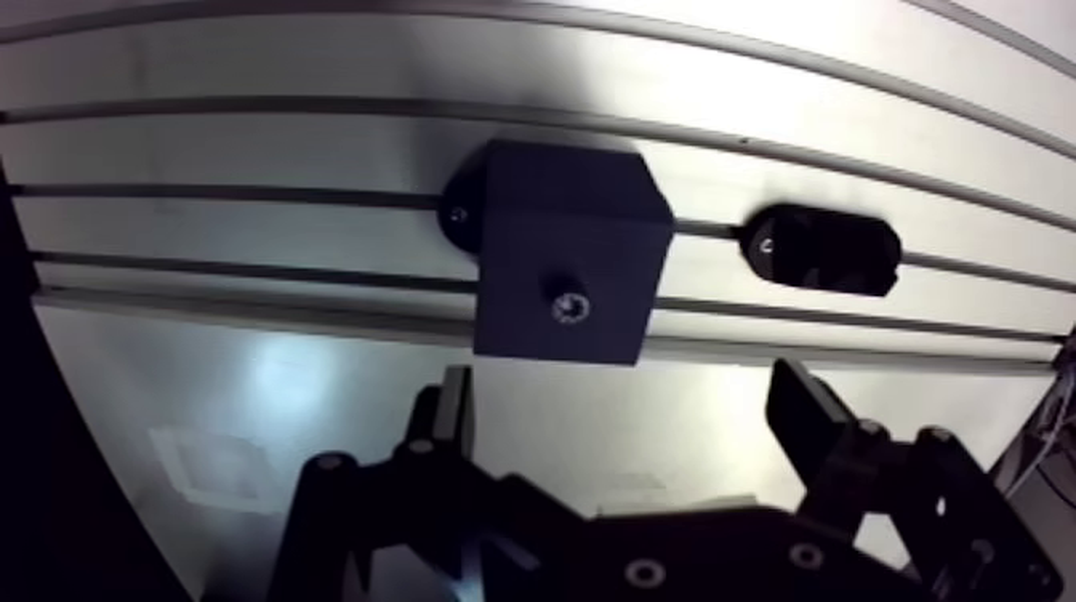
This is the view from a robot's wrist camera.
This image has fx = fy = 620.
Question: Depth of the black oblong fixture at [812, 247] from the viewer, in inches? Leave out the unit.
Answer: 11.4

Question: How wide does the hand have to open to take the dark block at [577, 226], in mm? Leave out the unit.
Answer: 72

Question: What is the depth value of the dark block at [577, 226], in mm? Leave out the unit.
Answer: 234

